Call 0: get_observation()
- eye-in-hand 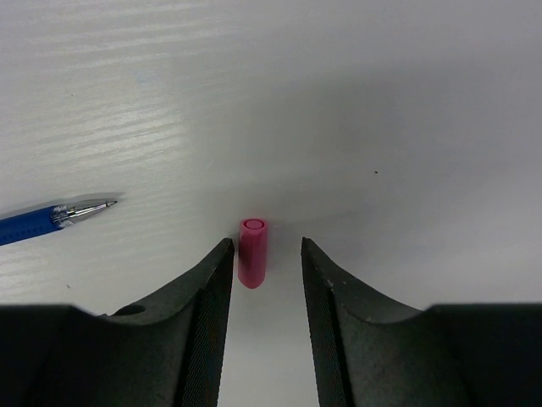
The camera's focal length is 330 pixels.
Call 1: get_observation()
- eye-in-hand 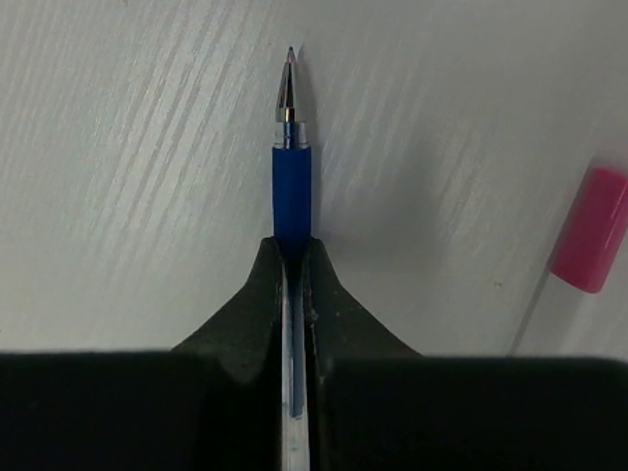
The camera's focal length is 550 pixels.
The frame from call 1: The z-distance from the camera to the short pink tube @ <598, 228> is 5 inches.
